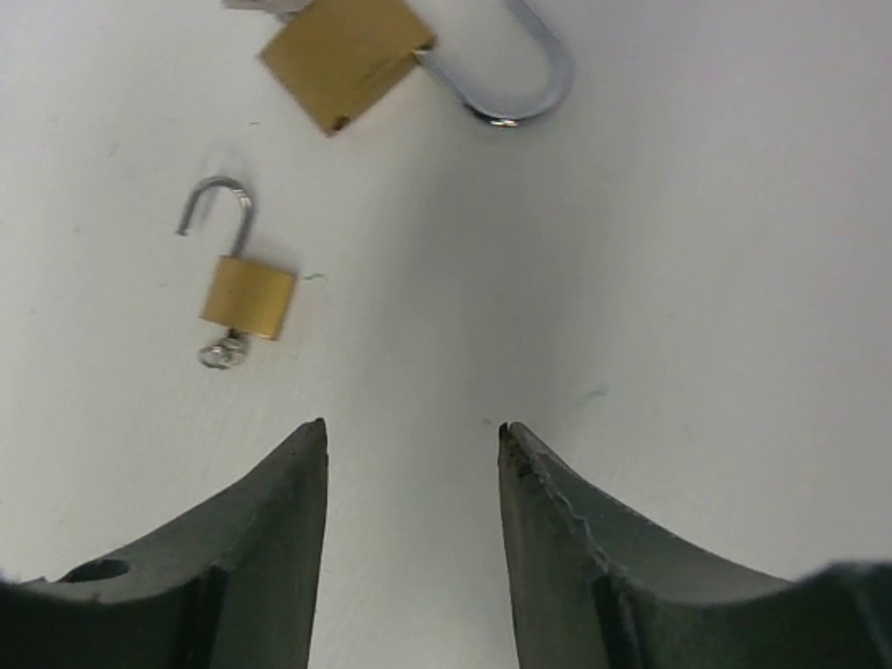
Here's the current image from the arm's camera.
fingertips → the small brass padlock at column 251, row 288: 19 centimeters.
